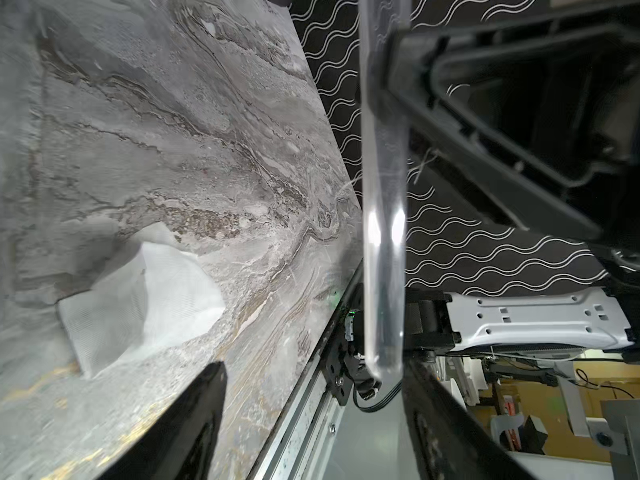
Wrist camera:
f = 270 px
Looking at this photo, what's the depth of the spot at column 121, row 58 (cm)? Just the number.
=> 21.4
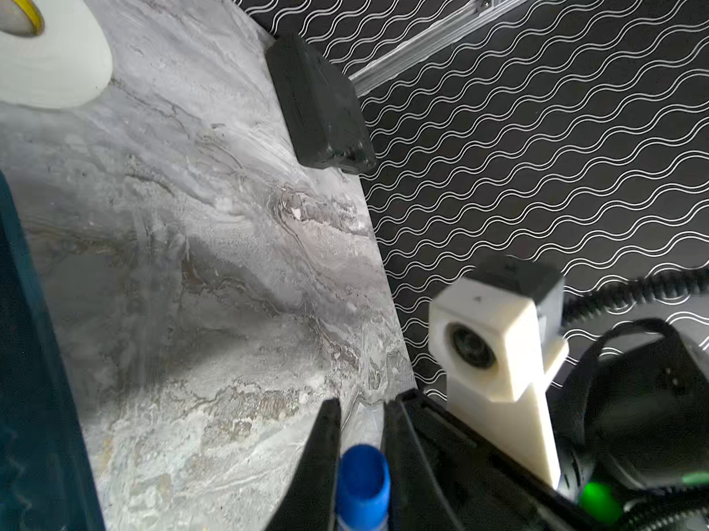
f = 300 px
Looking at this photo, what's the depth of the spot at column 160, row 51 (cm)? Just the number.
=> 29.6
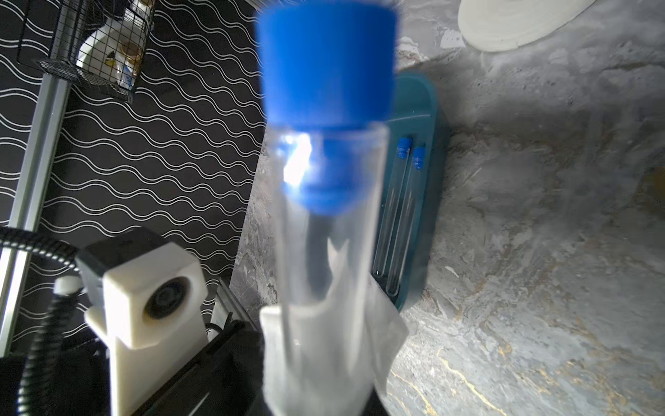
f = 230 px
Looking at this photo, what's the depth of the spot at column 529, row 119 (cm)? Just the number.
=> 20.5
